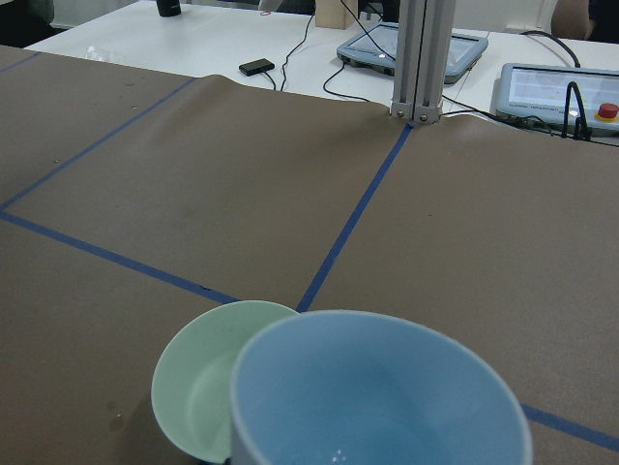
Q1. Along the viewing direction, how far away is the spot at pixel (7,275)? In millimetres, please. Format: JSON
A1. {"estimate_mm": 459}

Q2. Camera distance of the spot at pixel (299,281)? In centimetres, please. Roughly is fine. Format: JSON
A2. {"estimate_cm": 42}

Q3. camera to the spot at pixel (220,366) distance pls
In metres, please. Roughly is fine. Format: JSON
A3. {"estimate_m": 0.35}

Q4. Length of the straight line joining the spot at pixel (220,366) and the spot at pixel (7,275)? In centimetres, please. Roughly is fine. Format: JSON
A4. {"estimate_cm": 27}

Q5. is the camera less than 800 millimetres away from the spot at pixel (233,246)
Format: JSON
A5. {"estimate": true}

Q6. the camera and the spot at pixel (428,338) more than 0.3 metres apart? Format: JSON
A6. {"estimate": false}

